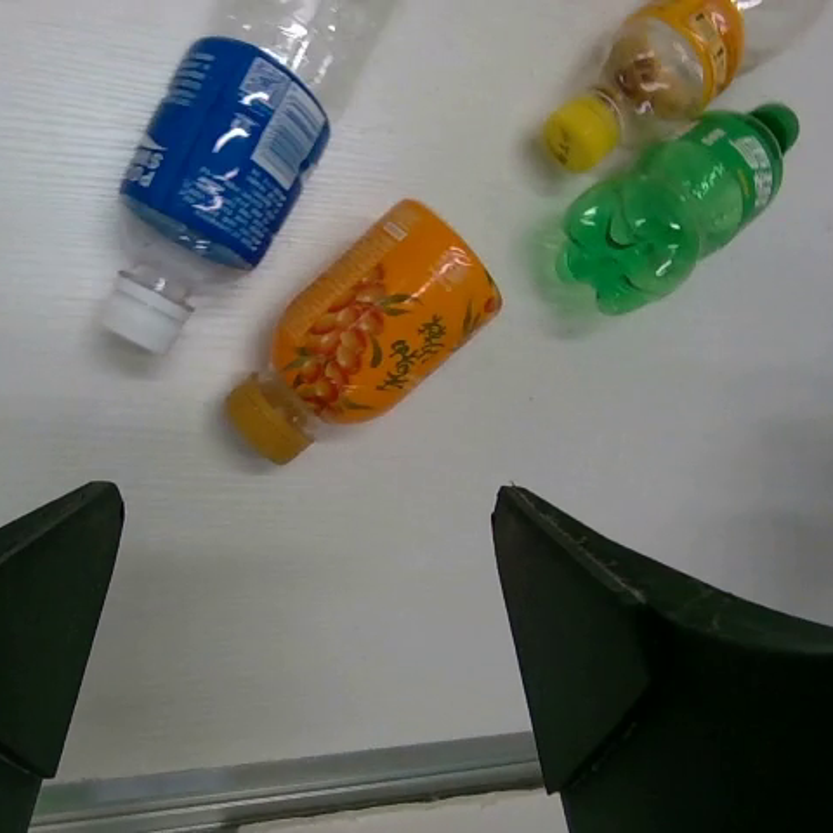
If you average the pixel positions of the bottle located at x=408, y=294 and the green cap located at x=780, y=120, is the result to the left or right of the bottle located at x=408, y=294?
right
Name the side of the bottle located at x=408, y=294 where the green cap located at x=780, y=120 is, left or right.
right
